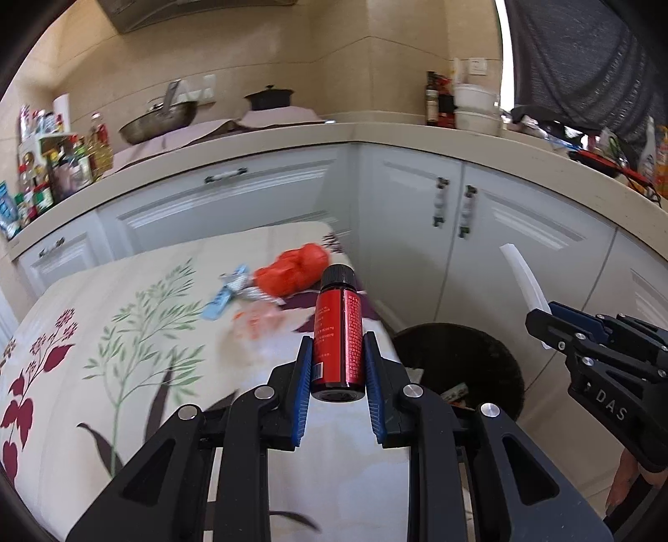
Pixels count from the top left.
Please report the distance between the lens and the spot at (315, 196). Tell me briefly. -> The spot at (315, 196) sits about 76.3 centimeters away.
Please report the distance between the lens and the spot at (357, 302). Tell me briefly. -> The spot at (357, 302) sits about 12.6 centimeters away.
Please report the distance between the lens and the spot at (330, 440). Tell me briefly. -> The spot at (330, 440) sits about 15.0 centimeters away.
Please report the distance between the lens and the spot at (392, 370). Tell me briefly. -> The spot at (392, 370) sits about 9.0 centimeters away.
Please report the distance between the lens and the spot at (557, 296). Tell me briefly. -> The spot at (557, 296) sits about 34.4 centimeters away.
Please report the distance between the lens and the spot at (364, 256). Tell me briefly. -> The spot at (364, 256) sits about 94.2 centimeters away.
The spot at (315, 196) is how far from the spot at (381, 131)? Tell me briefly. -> 28.6 centimeters
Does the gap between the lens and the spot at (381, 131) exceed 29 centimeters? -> Yes.
